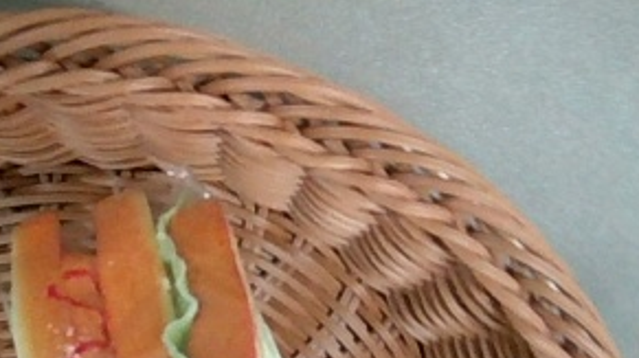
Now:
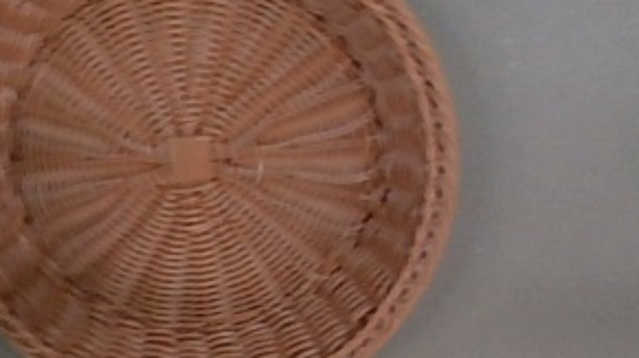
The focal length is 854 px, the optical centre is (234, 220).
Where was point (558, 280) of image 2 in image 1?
out of view
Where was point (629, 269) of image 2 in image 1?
out of view
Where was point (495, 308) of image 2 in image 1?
out of view
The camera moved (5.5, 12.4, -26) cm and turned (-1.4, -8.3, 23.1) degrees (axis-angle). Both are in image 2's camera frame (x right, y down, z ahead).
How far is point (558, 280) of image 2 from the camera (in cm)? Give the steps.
Match in image 1: out of view, so can't triangulate
Depth ≈ 52.7 cm
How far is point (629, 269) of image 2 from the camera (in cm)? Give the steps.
Match in image 1: out of view, so can't triangulate
Depth ≈ 52.3 cm
